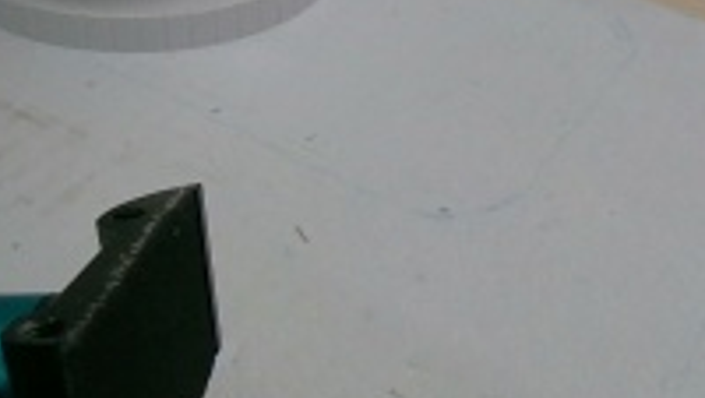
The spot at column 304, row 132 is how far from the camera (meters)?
0.279 m
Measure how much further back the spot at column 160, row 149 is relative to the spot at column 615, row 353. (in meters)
0.064 m
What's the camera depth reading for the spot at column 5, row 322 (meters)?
0.085 m
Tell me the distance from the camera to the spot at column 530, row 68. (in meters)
0.317 m
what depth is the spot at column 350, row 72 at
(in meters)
0.311 m
